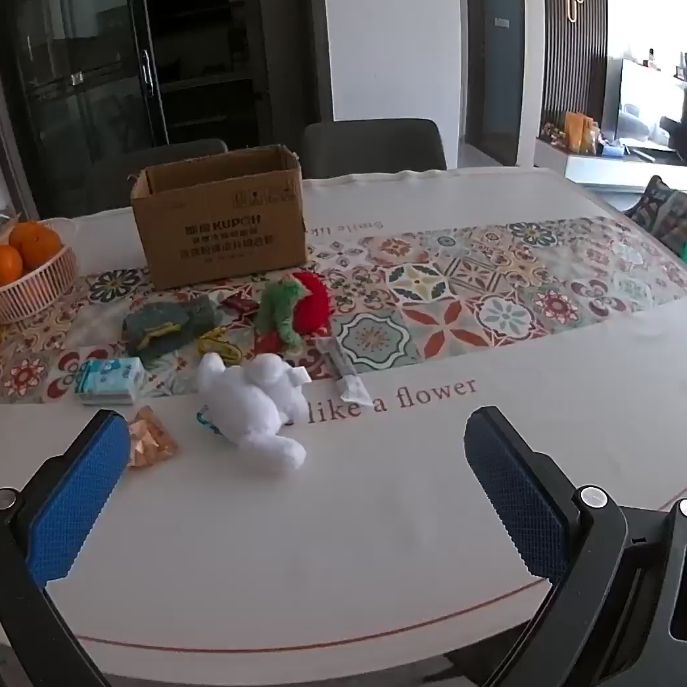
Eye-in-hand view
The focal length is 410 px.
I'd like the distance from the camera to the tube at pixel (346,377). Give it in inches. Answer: 15.9in.
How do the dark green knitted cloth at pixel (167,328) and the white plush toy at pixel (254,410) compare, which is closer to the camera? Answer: The white plush toy.
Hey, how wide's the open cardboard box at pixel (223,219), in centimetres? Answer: 22.9cm.
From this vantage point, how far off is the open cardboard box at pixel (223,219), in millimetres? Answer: 535mm.
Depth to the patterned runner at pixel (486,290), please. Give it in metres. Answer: 0.524m.
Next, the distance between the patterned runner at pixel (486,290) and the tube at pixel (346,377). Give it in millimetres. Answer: 263mm.
